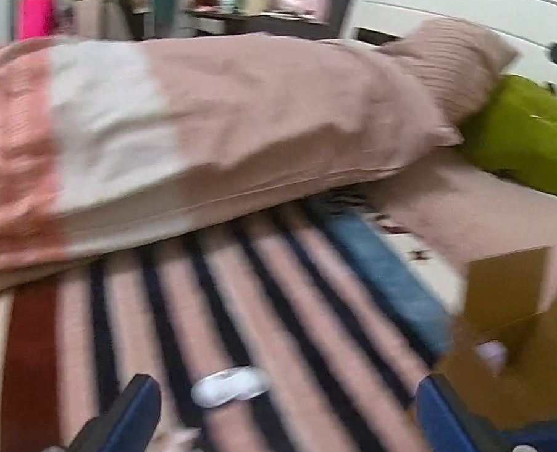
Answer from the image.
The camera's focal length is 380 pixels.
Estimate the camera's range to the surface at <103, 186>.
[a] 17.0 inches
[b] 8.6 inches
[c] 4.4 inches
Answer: a
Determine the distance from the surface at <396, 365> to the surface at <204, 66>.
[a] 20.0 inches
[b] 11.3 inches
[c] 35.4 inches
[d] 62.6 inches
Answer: a
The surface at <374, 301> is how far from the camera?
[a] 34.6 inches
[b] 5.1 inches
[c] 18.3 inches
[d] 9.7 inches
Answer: c
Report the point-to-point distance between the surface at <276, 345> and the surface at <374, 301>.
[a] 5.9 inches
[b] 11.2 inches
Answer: a
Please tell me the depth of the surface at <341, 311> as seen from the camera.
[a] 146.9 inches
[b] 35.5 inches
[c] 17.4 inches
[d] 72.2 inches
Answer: c
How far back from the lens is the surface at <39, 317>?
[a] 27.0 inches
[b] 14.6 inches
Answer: b
